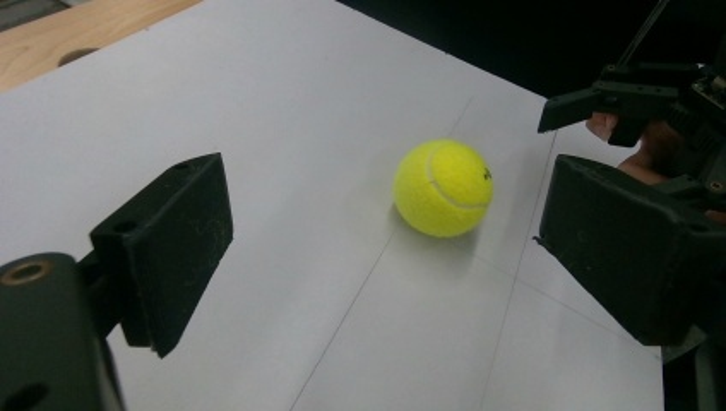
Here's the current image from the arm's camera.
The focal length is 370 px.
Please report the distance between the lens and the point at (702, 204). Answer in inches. I'd estimate 7.9 inches.
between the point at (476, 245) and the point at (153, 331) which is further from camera The point at (476, 245) is the more distant one.
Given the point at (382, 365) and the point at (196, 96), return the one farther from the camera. Probably the point at (196, 96).
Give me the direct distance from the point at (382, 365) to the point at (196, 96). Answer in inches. I get 10.2 inches.
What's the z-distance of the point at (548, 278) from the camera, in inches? Somewhere near 10.8 inches.
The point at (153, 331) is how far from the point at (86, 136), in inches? It comes to 10.3 inches.
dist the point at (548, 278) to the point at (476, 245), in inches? Close to 2.3 inches.
